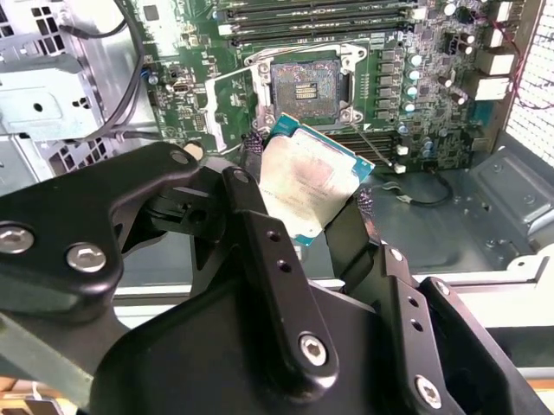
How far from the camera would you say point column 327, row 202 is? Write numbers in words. Six inches
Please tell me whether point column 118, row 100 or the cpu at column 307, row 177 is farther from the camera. Point column 118, row 100
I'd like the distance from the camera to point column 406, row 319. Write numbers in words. Three inches
